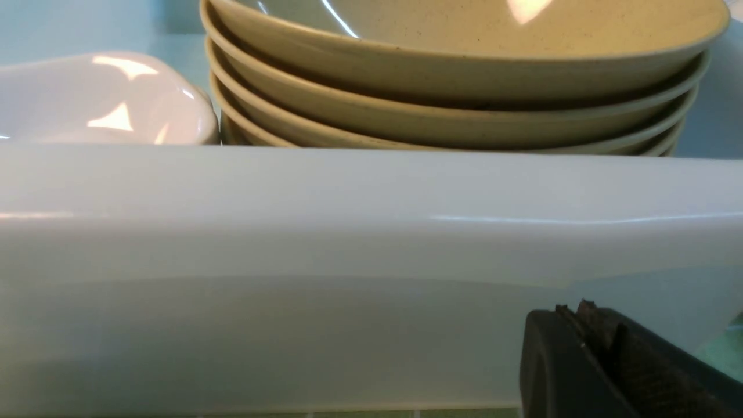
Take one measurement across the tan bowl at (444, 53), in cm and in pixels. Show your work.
Physical size ≈ 15.5 cm
Edge pixels: (263, 53), (698, 53)
Apparent size = 698 - 263 = 435 px
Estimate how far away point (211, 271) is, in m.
0.14
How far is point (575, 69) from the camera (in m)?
0.17
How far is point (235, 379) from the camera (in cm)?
18.0
